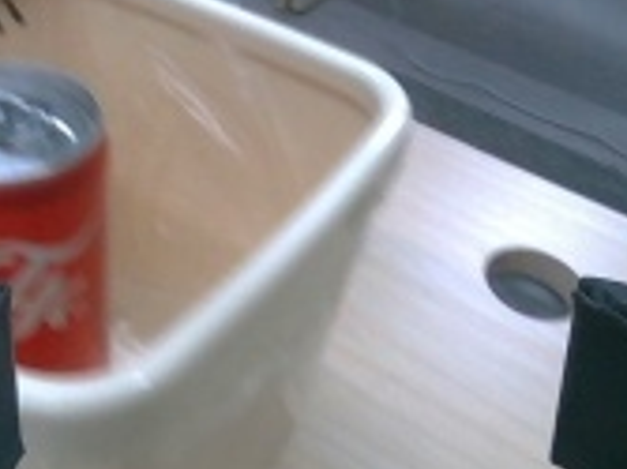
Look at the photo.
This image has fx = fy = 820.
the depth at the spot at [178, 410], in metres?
Depth: 0.170m.
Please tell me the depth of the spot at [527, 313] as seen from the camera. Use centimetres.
Around 40.1cm.
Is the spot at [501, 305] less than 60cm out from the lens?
yes
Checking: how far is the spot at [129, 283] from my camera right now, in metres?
It's 0.352m away.
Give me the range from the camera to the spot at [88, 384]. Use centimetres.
Depth: 15.1cm.
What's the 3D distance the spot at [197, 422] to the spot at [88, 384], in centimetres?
Just about 4.2cm.
